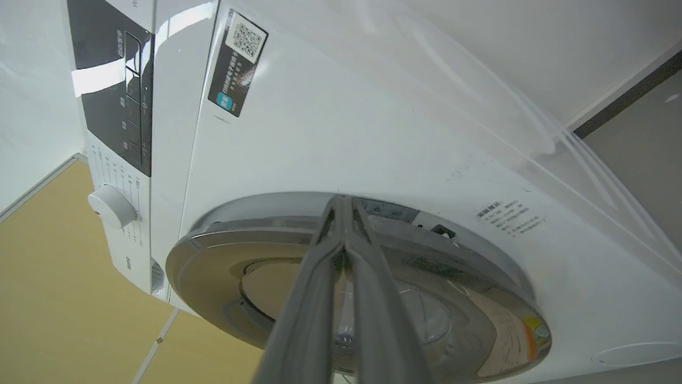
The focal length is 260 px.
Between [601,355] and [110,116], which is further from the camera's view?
[601,355]

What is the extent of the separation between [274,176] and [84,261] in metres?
1.192

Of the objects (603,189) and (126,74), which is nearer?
(126,74)

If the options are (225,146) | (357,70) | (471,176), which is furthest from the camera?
(225,146)

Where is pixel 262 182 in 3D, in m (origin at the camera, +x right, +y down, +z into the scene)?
(-0.070, -0.006, 0.242)

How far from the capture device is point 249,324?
0.445 meters

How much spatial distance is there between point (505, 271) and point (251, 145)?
0.251m

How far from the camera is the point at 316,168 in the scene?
0.216 meters

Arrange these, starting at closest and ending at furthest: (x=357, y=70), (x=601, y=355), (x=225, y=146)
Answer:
(x=357, y=70)
(x=225, y=146)
(x=601, y=355)

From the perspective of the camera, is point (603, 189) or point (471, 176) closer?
point (471, 176)

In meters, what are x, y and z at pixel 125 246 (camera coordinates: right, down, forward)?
(-0.360, 0.098, 0.432)

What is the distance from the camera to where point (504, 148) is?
0.196m

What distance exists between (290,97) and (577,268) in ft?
1.003

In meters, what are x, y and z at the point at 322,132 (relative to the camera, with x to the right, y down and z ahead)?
(-0.013, -0.041, 0.192)

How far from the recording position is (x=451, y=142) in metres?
0.178

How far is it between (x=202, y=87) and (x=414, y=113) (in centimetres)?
15.3

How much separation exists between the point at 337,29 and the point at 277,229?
0.511ft

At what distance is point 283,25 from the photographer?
153 millimetres

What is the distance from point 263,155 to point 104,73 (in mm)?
143

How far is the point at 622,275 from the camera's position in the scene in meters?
0.244

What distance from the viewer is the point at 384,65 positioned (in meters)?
0.177

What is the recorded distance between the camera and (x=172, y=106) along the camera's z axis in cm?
20.9

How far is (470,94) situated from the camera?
206mm
